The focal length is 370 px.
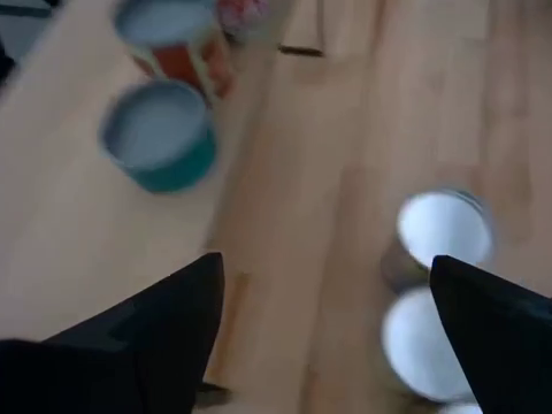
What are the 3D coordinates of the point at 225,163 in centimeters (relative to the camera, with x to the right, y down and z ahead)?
(-3.1, -2.7, 24.0)

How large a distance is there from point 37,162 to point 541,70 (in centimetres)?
51.6

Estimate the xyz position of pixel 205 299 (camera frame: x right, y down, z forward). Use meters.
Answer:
(-0.017, 0.022, 0.089)

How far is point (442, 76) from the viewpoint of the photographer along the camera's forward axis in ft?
1.425

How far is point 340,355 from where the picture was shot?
31.9 centimetres

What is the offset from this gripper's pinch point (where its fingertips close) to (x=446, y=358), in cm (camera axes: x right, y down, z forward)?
(8.9, 7.4, 11.5)

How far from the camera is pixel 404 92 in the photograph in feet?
1.414

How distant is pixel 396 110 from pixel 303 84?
11.8 centimetres

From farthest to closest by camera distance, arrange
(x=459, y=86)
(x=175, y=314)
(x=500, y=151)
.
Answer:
(x=459, y=86) > (x=500, y=151) > (x=175, y=314)

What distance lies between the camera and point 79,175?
249 mm

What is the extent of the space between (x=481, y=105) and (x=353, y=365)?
31.7cm

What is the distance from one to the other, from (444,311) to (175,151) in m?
0.163

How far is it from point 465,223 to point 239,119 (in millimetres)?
174

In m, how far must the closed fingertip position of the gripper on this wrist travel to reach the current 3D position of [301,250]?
0.258

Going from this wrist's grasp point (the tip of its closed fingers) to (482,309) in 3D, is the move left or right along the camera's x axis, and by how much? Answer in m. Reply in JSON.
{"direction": "right", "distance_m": 0.029}

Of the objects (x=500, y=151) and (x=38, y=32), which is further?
(x=38, y=32)

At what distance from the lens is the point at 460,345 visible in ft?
0.294

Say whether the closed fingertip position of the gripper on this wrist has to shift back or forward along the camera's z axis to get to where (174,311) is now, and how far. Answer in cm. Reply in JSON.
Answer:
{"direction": "back", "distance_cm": 3.6}

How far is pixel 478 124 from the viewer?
398 millimetres

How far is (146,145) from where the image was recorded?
22.1 centimetres

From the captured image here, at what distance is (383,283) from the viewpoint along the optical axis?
1.115 ft

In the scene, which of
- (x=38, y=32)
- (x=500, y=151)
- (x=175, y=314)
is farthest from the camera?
(x=38, y=32)

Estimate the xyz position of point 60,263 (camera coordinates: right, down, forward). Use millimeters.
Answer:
(-125, 33, 223)

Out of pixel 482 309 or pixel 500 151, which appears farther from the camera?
pixel 500 151

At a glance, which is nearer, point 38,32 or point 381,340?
point 381,340

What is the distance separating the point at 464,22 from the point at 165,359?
548 millimetres

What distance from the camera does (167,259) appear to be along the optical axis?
217 mm
